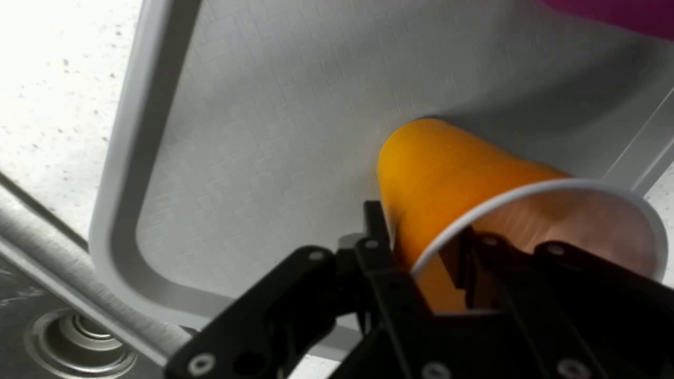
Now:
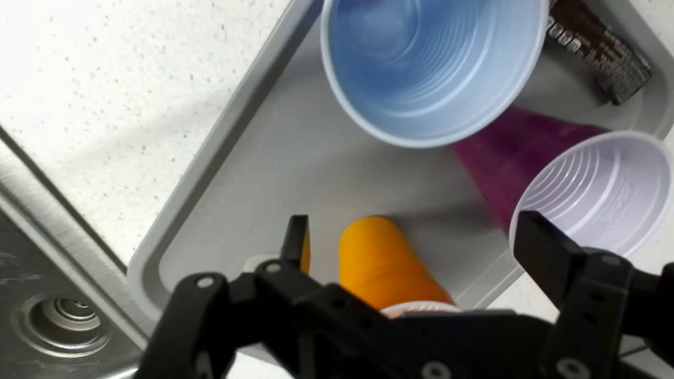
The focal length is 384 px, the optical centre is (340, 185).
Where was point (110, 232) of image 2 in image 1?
[60, 202]
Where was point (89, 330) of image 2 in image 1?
[114, 349]
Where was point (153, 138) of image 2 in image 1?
[75, 45]
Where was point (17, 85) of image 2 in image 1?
out of view
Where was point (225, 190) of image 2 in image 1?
[195, 111]
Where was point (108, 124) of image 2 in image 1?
[7, 32]
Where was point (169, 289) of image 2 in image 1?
[158, 272]
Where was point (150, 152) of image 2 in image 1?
[78, 69]
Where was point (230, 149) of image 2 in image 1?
[185, 41]
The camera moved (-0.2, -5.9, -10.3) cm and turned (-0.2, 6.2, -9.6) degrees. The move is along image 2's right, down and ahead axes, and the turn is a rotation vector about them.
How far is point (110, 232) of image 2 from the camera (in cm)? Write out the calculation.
Match in image 1: (60, 202)
Lens distortion: small
Corrected for the turn = (60, 202) rotated by (0.2, -6.2, 9.6) degrees = (-8, 147)
Parallax in x = -8 - 110 = -118 px
Pixels from centre = -8 - 340 = -348 px
Depth = (focal length × move right - pixels from centre × move ahead) / parallax = (384 × (-0.2) - (-348) × (-10.3)) / (-118) = (-76.8 - 3584.4) / (-118) = -3661.2 / (-118) = 31.0 cm
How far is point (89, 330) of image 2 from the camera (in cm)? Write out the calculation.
Match in image 1: (114, 349)
Lens distortion: small
Corrected for the turn = (114, 349) rotated by (0.2, -6.2, 9.6) degrees = (28, 314)
Parallax in x = 28 - 89 = -61 px
Pixels from centre = 28 - 340 = -312 px
Depth = (focal length × move right - pixels from centre × move ahead) / parallax = (384 × (-0.2) - (-312) × (-10.3)) / (-61) = (-76.8 - 3213.6) / (-61) = -3290.4 / (-61) = 53.9 cm
